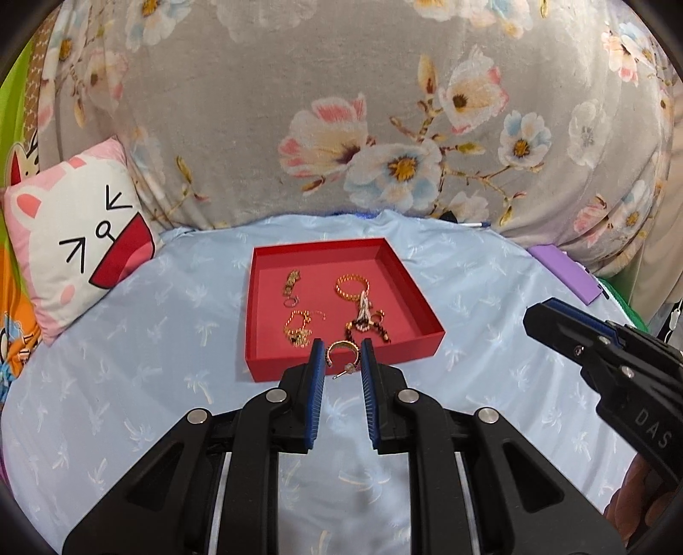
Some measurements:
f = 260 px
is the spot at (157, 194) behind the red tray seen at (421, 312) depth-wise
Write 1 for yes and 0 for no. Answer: 1
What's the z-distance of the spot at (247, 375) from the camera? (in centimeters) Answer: ~29.4 cm
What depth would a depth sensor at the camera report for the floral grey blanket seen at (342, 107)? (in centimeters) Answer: ~41.7 cm
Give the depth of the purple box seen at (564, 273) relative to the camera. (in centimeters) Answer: ~51.4 cm
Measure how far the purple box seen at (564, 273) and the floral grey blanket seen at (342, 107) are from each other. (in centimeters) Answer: ~67.3 cm
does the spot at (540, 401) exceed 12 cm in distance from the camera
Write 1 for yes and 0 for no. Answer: 1
